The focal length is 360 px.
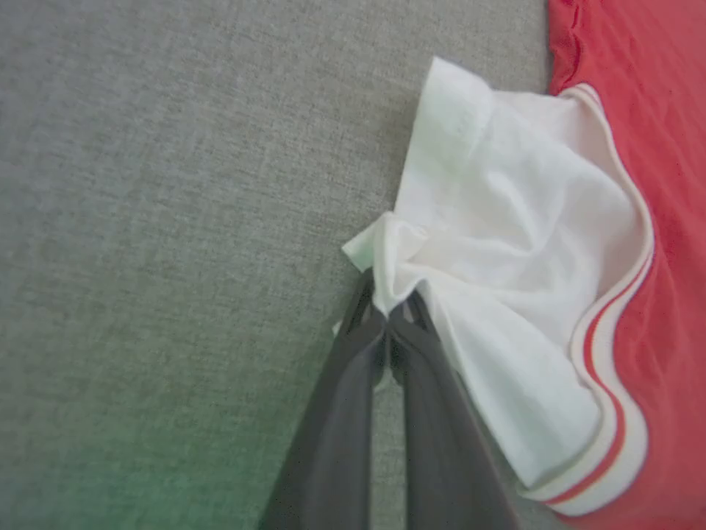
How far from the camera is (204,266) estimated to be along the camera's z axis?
0.318 ft

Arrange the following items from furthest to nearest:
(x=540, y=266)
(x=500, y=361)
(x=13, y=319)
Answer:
(x=540, y=266) > (x=500, y=361) > (x=13, y=319)

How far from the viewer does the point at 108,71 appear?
0.318 feet

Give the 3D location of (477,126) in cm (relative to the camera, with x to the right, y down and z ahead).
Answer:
(3.9, -4.4, 11.1)

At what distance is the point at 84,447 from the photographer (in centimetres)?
8.4

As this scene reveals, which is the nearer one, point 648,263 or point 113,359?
point 113,359

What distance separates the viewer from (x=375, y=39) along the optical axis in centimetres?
12.3

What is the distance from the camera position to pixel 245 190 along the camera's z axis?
103 mm

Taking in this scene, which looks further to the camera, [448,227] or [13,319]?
[448,227]

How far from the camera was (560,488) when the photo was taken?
112mm

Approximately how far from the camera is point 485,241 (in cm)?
11.7

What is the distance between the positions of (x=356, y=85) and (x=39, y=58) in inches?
3.43

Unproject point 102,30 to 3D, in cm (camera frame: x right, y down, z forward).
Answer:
(-6.9, -6.5, 9.8)

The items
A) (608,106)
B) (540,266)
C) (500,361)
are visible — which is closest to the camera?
(500,361)

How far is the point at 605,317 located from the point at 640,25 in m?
0.17

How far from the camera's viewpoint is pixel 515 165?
0.384 ft

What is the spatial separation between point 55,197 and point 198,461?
7.3 centimetres

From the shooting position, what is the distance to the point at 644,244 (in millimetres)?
134

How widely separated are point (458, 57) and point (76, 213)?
135mm

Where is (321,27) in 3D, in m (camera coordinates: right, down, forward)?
(-0.011, -0.079, 0.118)

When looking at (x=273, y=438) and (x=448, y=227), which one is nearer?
(x=273, y=438)

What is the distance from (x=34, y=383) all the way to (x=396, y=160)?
112mm

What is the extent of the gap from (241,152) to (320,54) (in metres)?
0.04
